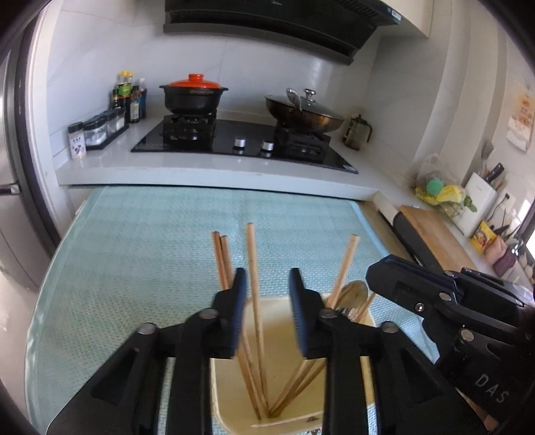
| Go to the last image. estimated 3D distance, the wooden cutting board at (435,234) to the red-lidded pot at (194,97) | 84 centimetres |
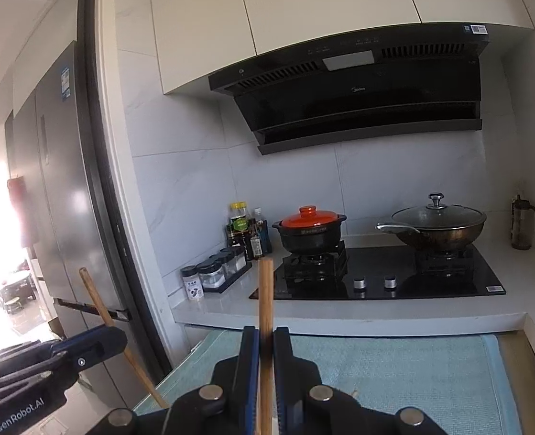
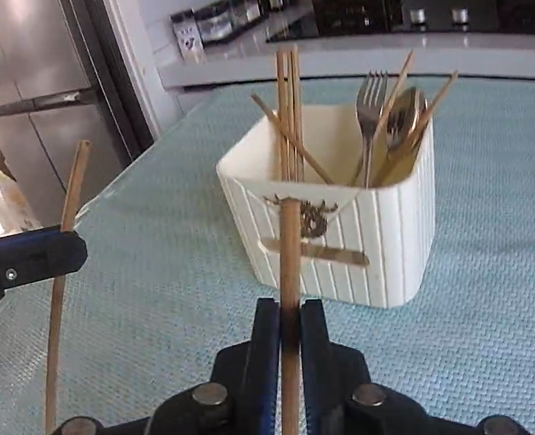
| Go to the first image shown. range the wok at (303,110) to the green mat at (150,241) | 57 centimetres |
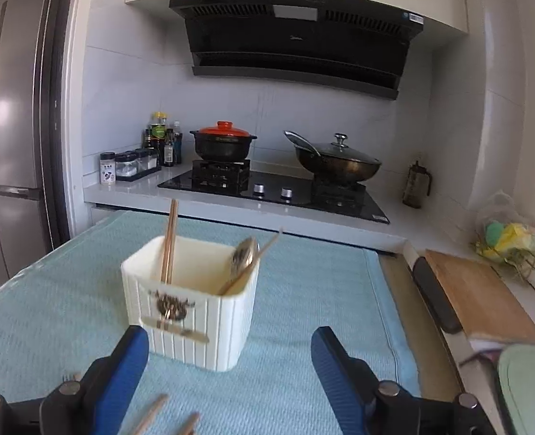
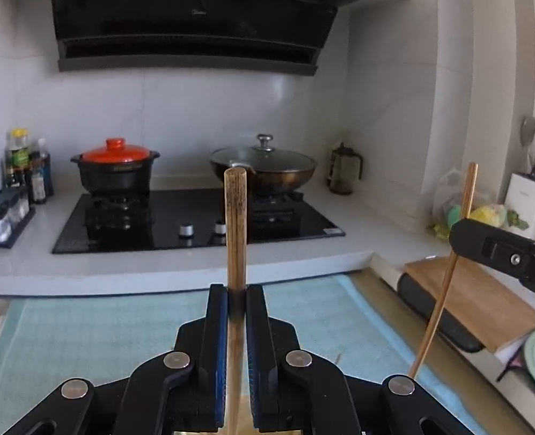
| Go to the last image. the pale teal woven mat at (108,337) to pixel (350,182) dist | 102 centimetres |
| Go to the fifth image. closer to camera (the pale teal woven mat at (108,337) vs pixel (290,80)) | the pale teal woven mat at (108,337) |
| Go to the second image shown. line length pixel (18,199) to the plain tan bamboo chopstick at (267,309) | 180 centimetres |
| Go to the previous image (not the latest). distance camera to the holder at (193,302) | 30 centimetres |
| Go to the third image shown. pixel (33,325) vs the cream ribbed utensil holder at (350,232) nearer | the cream ribbed utensil holder at (350,232) |
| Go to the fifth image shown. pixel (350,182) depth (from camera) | 126 centimetres |
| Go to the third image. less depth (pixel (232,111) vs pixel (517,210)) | pixel (517,210) |
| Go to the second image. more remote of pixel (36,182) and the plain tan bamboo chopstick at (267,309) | pixel (36,182) |
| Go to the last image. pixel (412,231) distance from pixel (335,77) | 67 centimetres |
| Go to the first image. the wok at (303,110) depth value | 58 centimetres |
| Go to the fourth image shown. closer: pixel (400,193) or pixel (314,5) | pixel (314,5) |
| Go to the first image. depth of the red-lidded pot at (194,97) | 55 centimetres |
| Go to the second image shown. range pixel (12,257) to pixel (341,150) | 513 centimetres |
